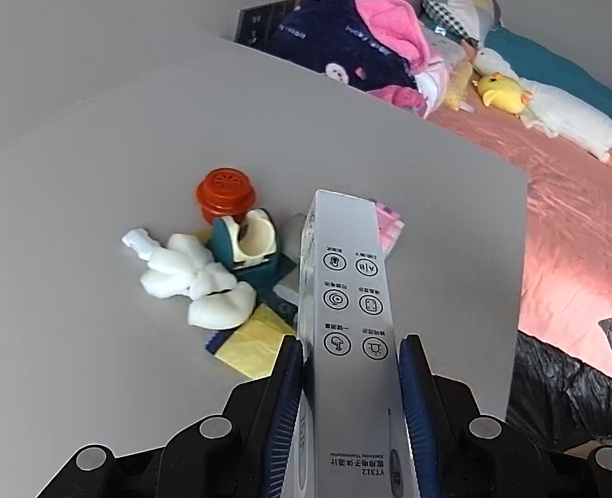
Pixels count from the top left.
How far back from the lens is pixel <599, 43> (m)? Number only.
2.102
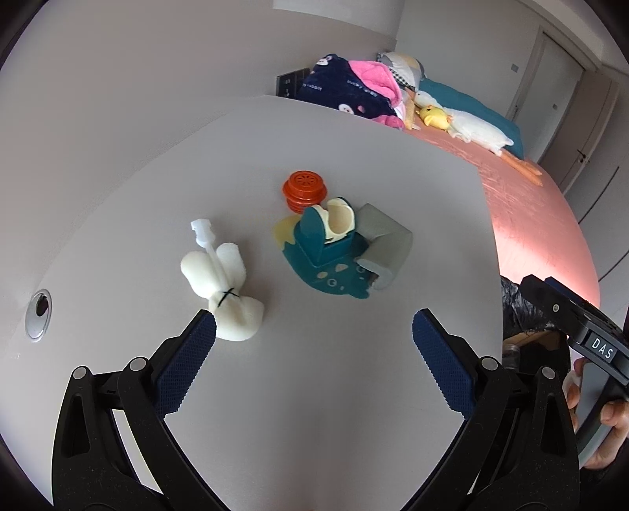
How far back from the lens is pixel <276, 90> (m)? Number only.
0.494
